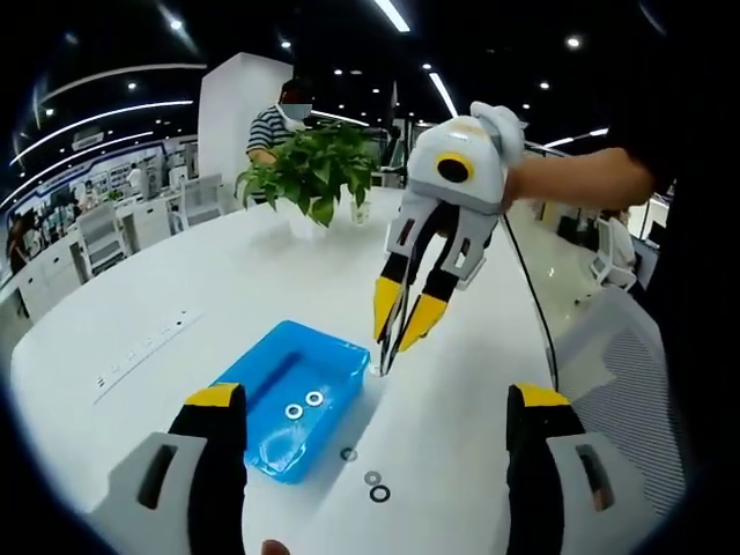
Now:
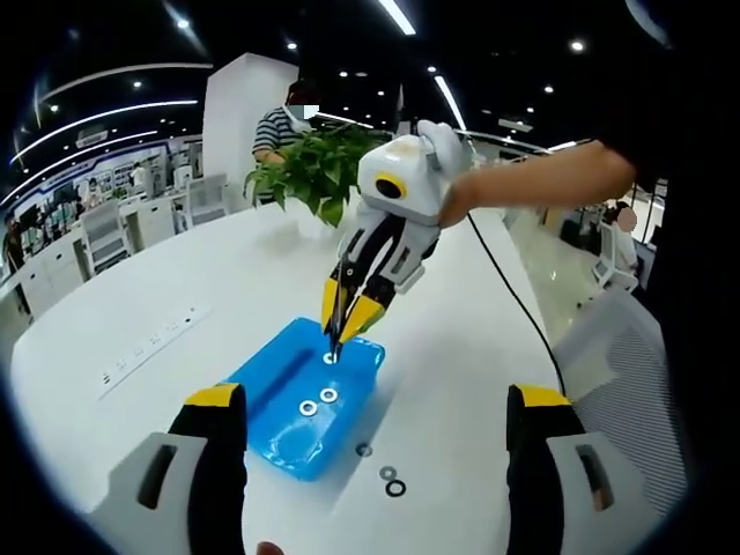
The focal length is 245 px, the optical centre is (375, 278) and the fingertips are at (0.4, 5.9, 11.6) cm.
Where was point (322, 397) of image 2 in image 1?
[307, 400]
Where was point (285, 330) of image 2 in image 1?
[270, 333]
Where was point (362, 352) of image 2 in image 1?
[347, 355]
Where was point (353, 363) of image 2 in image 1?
[339, 366]
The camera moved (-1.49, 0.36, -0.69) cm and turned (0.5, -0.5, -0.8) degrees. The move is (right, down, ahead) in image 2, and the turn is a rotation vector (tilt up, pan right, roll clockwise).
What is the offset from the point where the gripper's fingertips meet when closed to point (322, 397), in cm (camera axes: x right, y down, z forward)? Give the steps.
In image 1: (307, 400)
Lens distortion: too large to triangulate
Depth by eye ~ 24.8 cm
Right of the camera ~ -6.0 cm
Down from the camera ~ 13.3 cm
Offset = (right, down, depth) - fingertips = (-6.0, 13.3, 24.8) - (0.4, 5.9, 11.6) = (-6.4, 7.4, 13.2) cm
If I closed now, would that point be between the fingertips? no
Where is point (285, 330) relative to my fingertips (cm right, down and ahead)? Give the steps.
In image 1: (270, 333)
Lens distortion: too large to triangulate
Depth by eye ~ 27.2 cm
Right of the camera ~ -10.7 cm
Down from the camera ~ 6.1 cm
Offset = (right, down, depth) - fingertips = (-10.7, 6.1, 27.2) - (0.4, 5.9, 11.6) = (-11.1, 0.2, 15.6) cm
If I closed now, would that point be between the fingertips? no
